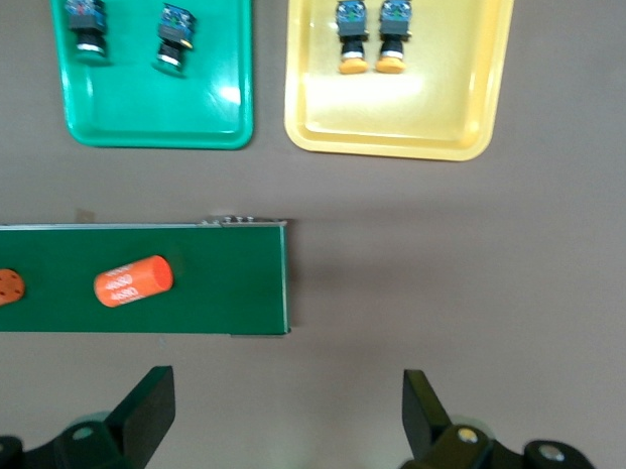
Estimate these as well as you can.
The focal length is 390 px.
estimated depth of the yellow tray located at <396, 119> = 52.3 cm
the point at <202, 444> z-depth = 66.0 cm
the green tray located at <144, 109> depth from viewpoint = 53.8 cm
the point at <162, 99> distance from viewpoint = 53.4 cm
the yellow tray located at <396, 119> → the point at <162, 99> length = 31.9 cm
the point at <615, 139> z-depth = 50.9 cm
